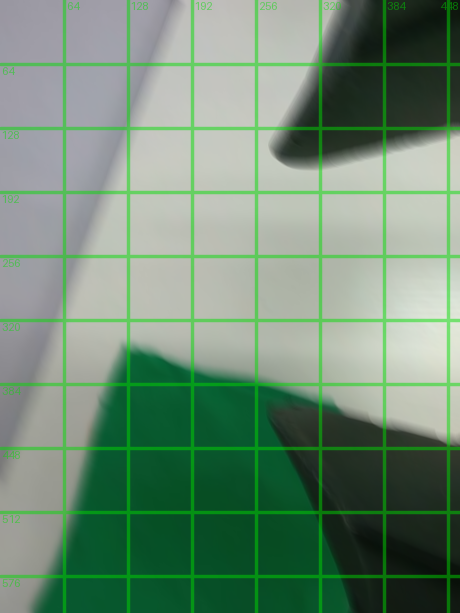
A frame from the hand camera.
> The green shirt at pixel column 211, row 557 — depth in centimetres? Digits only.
30.2
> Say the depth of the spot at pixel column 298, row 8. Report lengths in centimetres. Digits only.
56.6
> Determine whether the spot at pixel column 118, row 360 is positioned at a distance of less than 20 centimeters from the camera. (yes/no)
no
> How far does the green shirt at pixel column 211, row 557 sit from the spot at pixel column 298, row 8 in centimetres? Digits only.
66.8
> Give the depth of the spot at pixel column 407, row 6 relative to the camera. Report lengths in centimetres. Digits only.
6.2
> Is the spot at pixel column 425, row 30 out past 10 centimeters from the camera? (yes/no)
no
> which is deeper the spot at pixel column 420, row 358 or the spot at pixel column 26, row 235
spot at pixel column 26, row 235
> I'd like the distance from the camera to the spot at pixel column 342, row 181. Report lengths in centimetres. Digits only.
43.3
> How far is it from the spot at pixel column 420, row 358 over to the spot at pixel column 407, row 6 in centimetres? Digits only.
32.5
